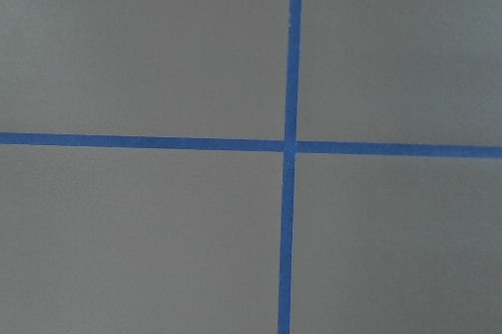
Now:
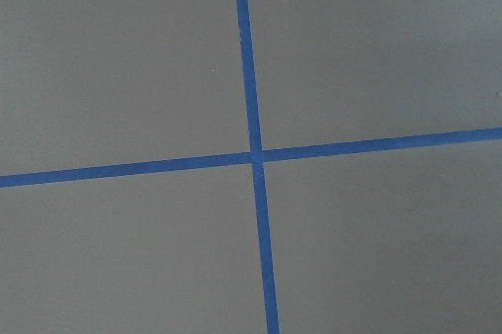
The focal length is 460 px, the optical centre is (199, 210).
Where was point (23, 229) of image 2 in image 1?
[44, 190]
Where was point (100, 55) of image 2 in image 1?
[143, 23]
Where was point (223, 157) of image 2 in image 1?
[255, 142]
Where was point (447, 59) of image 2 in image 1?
[495, 72]
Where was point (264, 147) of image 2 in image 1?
[298, 138]
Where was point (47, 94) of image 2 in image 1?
[85, 56]
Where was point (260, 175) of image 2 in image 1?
[290, 165]
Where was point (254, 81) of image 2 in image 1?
[297, 69]
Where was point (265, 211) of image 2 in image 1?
[290, 203]
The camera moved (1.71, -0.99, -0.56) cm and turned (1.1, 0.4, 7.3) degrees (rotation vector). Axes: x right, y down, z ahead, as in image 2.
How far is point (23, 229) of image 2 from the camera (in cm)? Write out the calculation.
Match in image 1: (44, 190)
Lens distortion: small
Without the rotation = (44, 190) rotated by (-1.1, -0.4, -7.3) degrees = (40, 219)
Parallax in x = 40 - 23 = 17 px
Pixels from centre = 40 - 199 = -159 px
Depth = (focal length * move right - pixels from centre * move ahead) / parallax = (460 * 1.71 - (-159) * (-0.56)) / 17 = (786.6 - 89.04) / 17 = 697.56 / 17 = 41.0 cm
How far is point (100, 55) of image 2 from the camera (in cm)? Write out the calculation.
Match in image 1: (143, 23)
Lens distortion: small
Without the rotation = (143, 23) rotated by (-1.1, -0.4, -7.3) degrees = (118, 42)
Parallax in x = 118 - 100 = 18 px
Pixels from centre = 118 - 199 = -81 px
Depth = (focal length * move right - pixels from centre * move ahead) / parallax = (460 * 1.71 - (-81) * (-0.56)) / 18 = (786.6 - 45.36) / 18 = 741.24 / 18 = 41.2 cm
